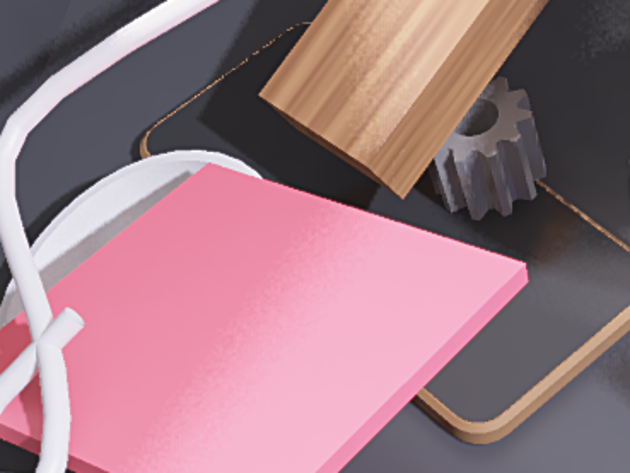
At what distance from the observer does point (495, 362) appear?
0.498 metres

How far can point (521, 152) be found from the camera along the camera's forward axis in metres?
0.511

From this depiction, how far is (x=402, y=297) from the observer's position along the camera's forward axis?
0.447 m

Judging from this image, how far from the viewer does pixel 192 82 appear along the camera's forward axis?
1.919ft

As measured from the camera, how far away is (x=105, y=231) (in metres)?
0.535

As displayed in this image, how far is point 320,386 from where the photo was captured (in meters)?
0.427

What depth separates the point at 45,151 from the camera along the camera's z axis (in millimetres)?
577

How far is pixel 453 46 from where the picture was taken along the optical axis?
495mm

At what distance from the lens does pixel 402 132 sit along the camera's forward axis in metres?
0.497
